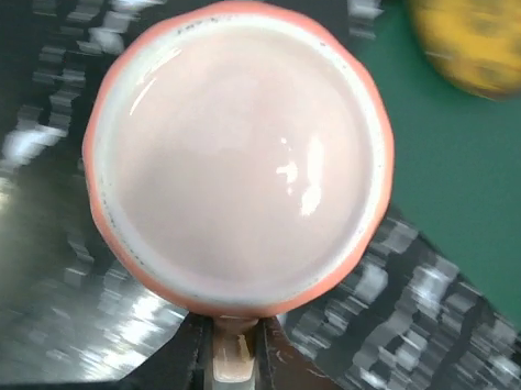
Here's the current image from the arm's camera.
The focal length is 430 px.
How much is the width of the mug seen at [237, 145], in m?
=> I'd estimate 0.077 m.
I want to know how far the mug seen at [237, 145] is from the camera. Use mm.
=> The camera is 99 mm from the mug seen at [237, 145].
